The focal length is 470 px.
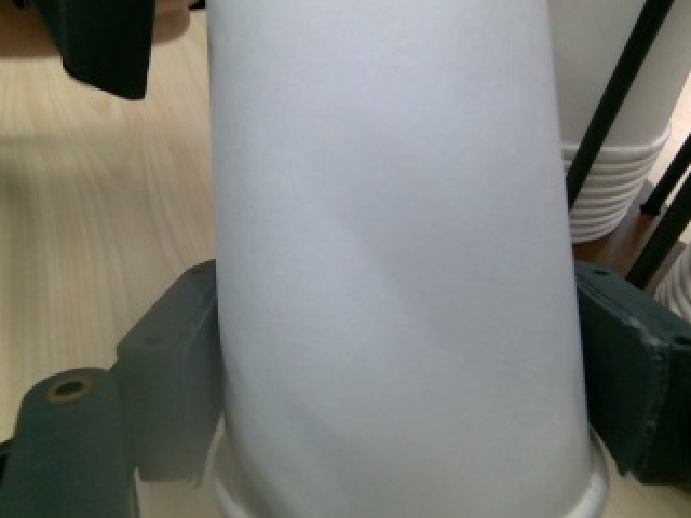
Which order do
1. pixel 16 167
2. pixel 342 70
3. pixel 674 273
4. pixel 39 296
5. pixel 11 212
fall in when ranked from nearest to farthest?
pixel 342 70 → pixel 674 273 → pixel 39 296 → pixel 11 212 → pixel 16 167

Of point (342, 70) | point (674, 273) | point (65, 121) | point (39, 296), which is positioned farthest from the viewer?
point (65, 121)

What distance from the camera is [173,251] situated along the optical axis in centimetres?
20.1

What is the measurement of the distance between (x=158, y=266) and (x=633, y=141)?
186 mm

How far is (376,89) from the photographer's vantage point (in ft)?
0.18

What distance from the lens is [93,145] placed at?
0.26 metres

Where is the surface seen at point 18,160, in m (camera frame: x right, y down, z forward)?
(-0.172, -0.052, 0.246)

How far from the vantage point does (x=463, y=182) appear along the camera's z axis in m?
0.06

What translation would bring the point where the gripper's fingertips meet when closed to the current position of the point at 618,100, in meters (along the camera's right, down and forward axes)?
(0.073, -0.057, 0.029)

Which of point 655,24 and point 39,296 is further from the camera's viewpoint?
point 39,296

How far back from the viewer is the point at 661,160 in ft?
0.84

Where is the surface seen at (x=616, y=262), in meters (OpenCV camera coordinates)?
(0.110, 0.001, 0.188)

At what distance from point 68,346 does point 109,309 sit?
0.02 meters

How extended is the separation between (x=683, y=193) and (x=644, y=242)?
0.08m

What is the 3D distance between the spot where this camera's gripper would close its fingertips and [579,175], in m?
0.09

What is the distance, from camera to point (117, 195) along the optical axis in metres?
0.23

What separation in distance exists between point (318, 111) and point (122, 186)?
0.681ft

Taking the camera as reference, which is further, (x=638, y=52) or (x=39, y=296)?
(x=39, y=296)

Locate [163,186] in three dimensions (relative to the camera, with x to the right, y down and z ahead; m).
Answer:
(-0.090, -0.036, 0.232)

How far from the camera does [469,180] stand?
0.06 metres

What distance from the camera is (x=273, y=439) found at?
0.06 m

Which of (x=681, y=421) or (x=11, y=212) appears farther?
(x=11, y=212)

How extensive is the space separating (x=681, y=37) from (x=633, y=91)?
0.02 m

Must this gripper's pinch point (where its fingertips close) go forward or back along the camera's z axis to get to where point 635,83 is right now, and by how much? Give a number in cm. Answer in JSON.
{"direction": "forward", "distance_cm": 3.5}

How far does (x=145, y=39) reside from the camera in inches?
2.79

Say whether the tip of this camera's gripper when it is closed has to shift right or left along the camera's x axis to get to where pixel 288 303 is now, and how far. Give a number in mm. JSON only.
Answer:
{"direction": "left", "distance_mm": 17}

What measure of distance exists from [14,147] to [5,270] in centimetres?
10.0
